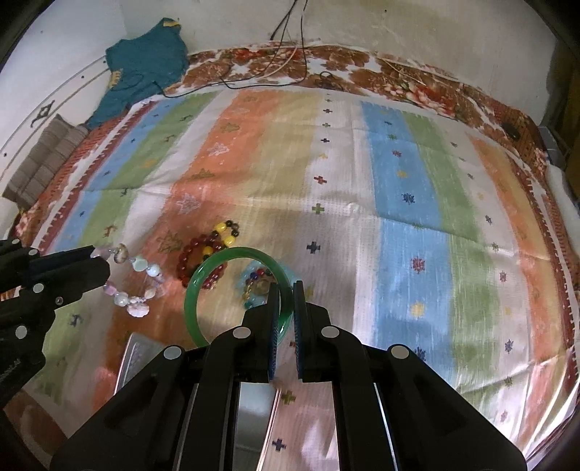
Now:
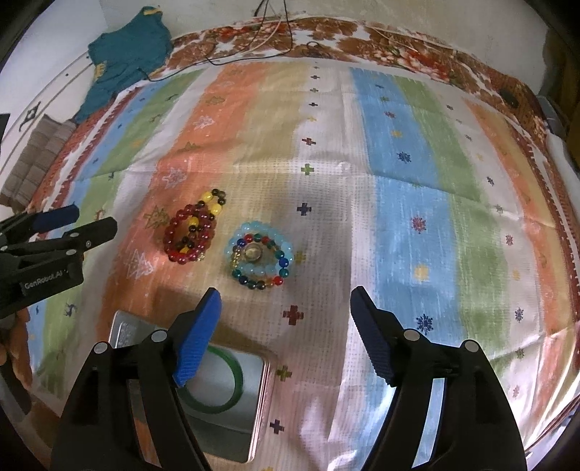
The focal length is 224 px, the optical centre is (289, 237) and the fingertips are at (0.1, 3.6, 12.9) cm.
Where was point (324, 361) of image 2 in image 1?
[325, 387]
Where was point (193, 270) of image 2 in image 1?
[205, 298]
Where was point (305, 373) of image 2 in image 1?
[308, 398]
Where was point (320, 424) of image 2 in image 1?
[319, 443]
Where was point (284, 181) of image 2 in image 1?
[295, 219]
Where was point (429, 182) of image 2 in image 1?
[430, 223]
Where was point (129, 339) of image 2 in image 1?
[141, 358]
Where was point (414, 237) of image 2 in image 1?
[413, 277]
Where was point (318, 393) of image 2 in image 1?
[319, 415]
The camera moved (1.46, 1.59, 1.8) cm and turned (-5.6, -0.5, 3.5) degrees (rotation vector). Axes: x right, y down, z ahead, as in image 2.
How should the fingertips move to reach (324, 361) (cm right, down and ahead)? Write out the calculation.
Match in image 1: (325, 387)
Lens distortion: too large to triangulate
Estimated depth ≈ 17.8 cm
Right of the camera ≈ 3.2 cm
Down from the camera ≈ 11.2 cm
Offset = (right, down, depth) - fingertips = (3.2, 11.2, 17.8) - (0.1, 3.6, 12.9) = (3.1, 7.6, 4.9) cm
Would closing now pinch that exact spot? no
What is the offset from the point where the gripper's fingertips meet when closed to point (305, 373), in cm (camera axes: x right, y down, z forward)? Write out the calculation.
Match in image 1: (308, 398)
Lens distortion: too large to triangulate
Estimated depth ≈ 17.4 cm
Right of the camera ≈ 1.5 cm
Down from the camera ≈ 12.3 cm
Offset = (right, down, depth) - fingertips = (1.5, 12.3, 17.4) - (0.1, 3.6, 12.9) = (1.4, 8.7, 4.5) cm
Would closing now pinch that exact spot? no
